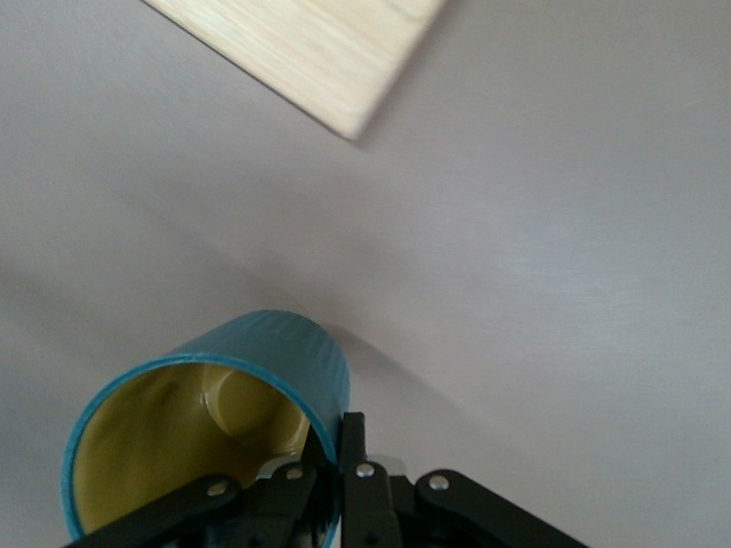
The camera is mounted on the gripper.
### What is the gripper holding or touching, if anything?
A blue cup with a yellow inside

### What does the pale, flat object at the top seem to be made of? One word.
Wood

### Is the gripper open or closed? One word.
Closed

### So how far away from us is the spot at <399, 497> in this picture, in mm?
around 113 mm

### Tell me the distance from the viewpoint to the dark teal cup located at <246, 365>. Give it in mm.
around 125 mm

### Could you work out the distance between the dark teal cup located at <246, 365> and the spot at <696, 119>, in mm?
around 245 mm

### Which is farther out, the spot at <382, 482> or the spot at <19, 452>?
the spot at <19, 452>

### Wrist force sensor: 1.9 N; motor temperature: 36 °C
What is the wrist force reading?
1.9 N

